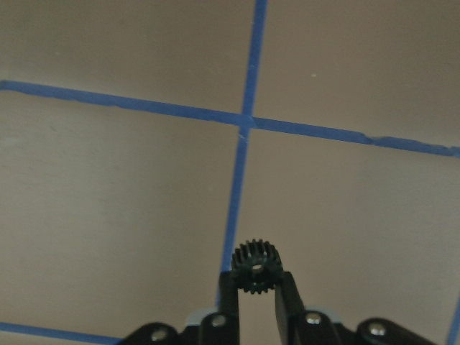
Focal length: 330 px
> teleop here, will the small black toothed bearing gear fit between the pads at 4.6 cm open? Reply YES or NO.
YES
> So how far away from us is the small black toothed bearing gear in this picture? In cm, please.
14.6 cm
